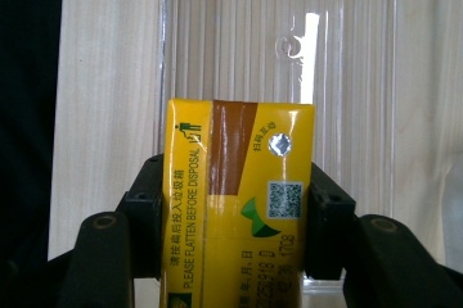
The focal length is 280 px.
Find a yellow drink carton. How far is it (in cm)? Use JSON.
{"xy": [239, 205], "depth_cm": 7.6}
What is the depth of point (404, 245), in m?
0.060
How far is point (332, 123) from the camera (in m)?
0.190
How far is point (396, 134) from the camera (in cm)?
19.3
